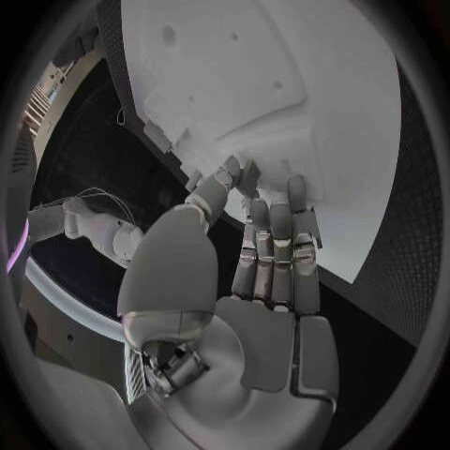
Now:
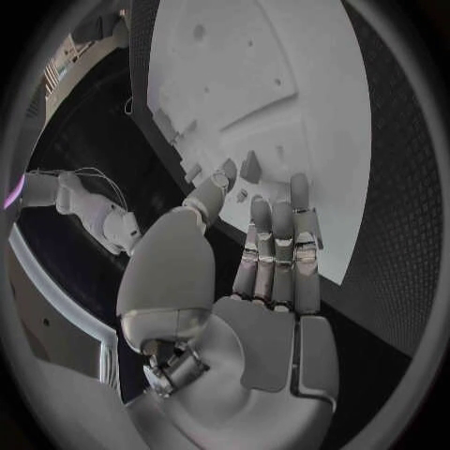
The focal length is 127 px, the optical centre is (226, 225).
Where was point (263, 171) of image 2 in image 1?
[268, 180]
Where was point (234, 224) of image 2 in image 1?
[242, 221]
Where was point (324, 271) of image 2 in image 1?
[335, 269]
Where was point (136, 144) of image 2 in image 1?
[134, 153]
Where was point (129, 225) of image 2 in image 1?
[137, 240]
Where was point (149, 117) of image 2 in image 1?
[142, 127]
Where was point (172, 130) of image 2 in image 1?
[166, 140]
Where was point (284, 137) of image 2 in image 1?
[290, 148]
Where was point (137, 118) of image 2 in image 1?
[131, 128]
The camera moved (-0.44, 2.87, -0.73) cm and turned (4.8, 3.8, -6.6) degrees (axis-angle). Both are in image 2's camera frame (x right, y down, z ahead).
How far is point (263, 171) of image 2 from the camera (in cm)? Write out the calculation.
Same point in image 1: (268, 180)
Lens distortion: too large to triangulate
Depth: about 14.2 cm
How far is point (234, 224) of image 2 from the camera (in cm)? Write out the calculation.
Same point in image 1: (242, 221)
Lens distortion: small
Corrected for the turn = (242, 221) rotated by (-4.8, -3.8, 6.6) degrees = (233, 233)
Disparity in y = 233 - 224 = 9 px, too small to triangulate
Depth: about 38.8 cm
